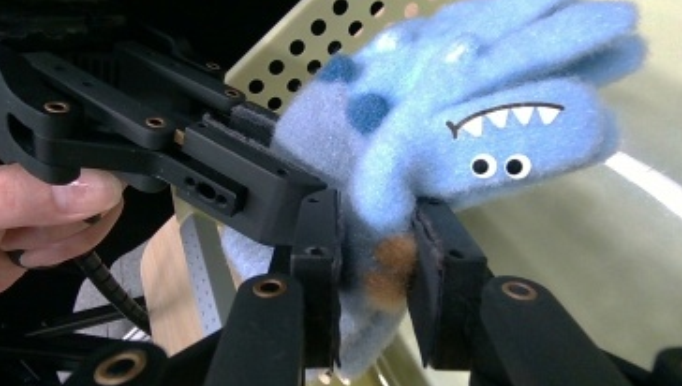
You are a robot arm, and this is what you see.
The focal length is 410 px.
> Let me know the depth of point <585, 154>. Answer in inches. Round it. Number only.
3
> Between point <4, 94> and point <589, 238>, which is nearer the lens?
point <4, 94>
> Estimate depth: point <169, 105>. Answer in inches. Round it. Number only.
6
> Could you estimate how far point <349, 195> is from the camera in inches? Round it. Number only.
4
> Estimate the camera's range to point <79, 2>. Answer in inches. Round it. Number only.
6
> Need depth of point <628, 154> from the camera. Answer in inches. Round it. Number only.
7
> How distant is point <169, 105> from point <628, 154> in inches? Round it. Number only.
7
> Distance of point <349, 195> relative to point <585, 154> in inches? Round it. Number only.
2
